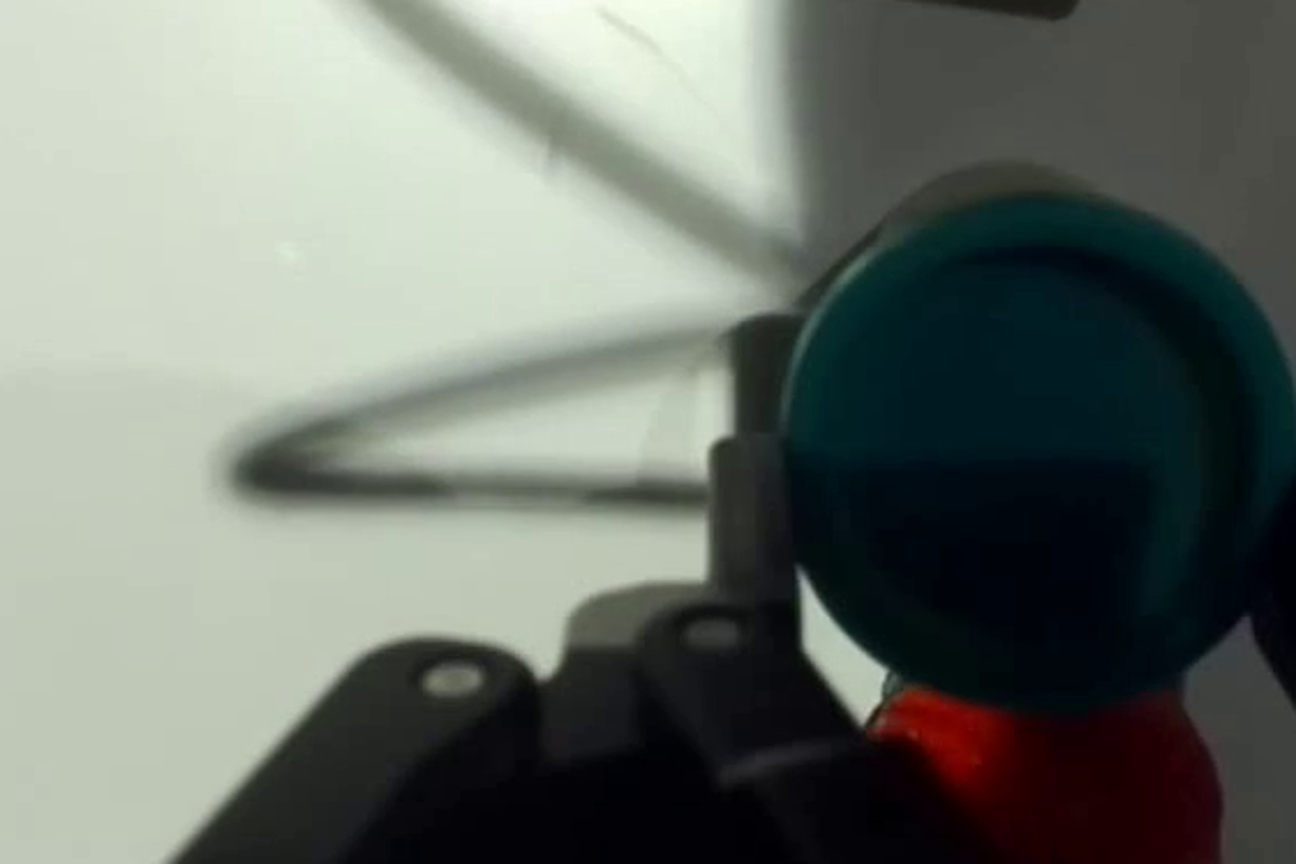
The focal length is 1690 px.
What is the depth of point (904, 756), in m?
0.103
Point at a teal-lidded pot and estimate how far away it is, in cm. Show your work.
Pixel: (1040, 373)
Edge pixels: (951, 694), (1114, 198)
Span in the image = √((1114 − 951)² + (694 − 198)²) = 522 px
Actual span ≈ 5.0 cm
Depth = focal length × actual span / span in the image = 1690 × 5.0 / 522 = 16.2 cm
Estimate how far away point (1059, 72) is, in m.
0.206
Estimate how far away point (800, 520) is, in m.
0.163
